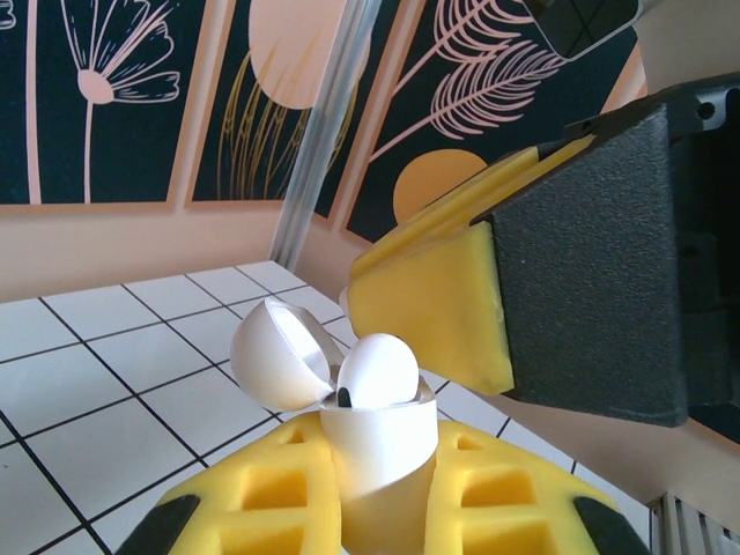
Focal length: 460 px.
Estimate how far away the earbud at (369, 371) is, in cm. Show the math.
Real size ≈ 1.4 cm
Edge pixels: (339, 371), (417, 371)
Apparent size = 417 - 339 = 78 px
Depth = focal length · real size / apparent size = 460 · 1.4 / 78 = 8.3 cm
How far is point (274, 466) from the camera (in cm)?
6.9
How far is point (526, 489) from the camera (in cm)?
6.7
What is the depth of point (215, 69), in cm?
59.7
